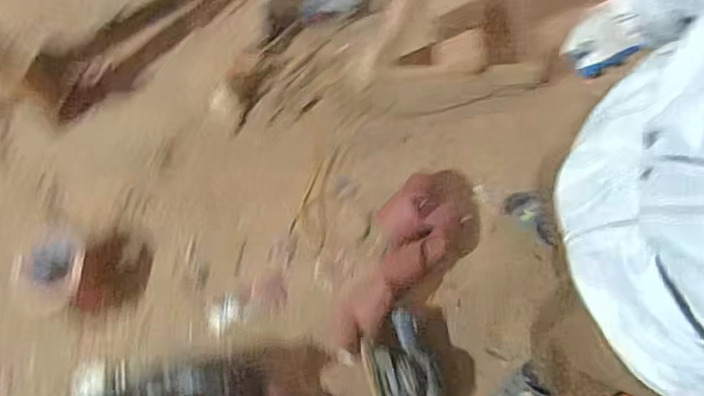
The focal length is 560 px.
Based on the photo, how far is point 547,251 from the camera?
1.424 metres

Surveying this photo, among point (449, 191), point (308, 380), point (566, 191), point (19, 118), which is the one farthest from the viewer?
point (19, 118)

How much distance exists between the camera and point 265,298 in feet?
4.531

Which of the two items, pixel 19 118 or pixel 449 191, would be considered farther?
pixel 19 118

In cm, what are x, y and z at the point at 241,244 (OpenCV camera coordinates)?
(-30.0, 12.7, 153.0)

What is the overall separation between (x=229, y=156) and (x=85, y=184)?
445mm

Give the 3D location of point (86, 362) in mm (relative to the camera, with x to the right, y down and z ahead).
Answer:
(-627, 389, 1328)

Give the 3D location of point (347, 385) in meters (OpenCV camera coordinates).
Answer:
(-0.010, 0.440, 1.321)

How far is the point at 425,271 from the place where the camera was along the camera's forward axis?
55.39 inches

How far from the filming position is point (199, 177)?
1.543 m

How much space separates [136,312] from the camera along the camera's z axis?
1.390 meters

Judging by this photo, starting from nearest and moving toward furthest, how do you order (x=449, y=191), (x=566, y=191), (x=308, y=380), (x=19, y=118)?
(x=566, y=191)
(x=308, y=380)
(x=449, y=191)
(x=19, y=118)

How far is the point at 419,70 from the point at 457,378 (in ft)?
2.647

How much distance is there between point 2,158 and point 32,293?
48.7 cm

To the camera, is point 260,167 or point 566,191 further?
point 260,167

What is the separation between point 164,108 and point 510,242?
1.047 metres

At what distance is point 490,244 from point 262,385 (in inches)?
25.74

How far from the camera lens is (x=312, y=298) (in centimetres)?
138.6

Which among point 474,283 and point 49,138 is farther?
point 49,138

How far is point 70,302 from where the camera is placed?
133.9 cm

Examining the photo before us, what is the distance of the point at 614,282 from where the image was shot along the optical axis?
481 mm

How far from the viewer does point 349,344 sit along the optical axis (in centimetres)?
135.4

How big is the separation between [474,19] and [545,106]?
37.4 cm
